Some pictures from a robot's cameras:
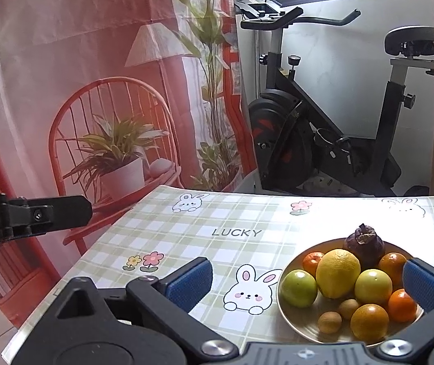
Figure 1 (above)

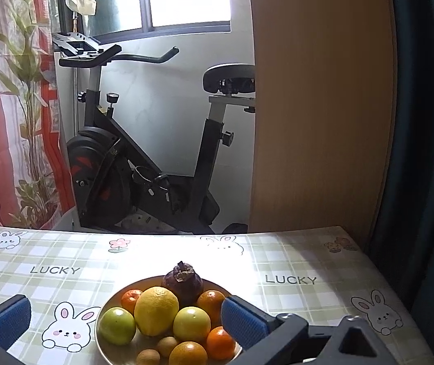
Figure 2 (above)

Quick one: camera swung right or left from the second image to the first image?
Left.
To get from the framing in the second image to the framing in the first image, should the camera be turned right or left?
Left.
